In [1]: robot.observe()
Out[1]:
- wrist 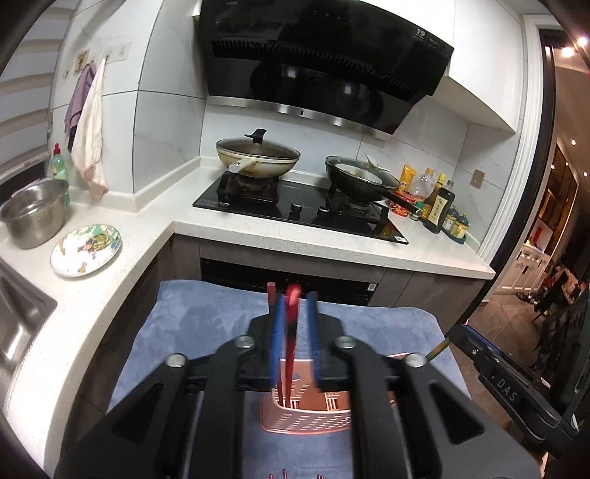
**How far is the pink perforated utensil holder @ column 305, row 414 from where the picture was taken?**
181 mm

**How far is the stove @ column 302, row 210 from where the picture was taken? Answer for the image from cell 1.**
803 mm

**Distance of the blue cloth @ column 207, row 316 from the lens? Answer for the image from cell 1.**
404 mm

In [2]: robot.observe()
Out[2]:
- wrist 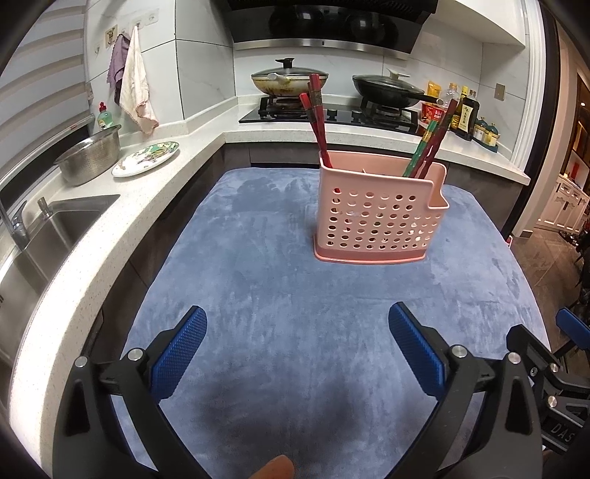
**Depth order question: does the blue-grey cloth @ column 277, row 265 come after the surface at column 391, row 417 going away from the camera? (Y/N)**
Y

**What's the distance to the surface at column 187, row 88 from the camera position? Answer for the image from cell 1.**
656 mm

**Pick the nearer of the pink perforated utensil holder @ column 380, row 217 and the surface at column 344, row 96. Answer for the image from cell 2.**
The pink perforated utensil holder @ column 380, row 217

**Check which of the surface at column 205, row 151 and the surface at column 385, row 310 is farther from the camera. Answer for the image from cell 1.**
The surface at column 205, row 151

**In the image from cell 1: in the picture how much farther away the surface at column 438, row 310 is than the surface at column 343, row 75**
132 mm

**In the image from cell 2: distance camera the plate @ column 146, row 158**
494 mm

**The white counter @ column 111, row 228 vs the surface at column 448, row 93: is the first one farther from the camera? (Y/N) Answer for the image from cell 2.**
N

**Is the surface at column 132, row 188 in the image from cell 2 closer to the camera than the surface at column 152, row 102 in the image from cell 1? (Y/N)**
Y

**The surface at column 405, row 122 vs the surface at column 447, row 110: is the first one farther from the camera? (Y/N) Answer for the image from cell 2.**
Y

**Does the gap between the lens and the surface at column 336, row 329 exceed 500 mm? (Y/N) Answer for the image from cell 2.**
N

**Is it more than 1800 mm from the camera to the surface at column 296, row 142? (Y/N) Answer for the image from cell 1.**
N

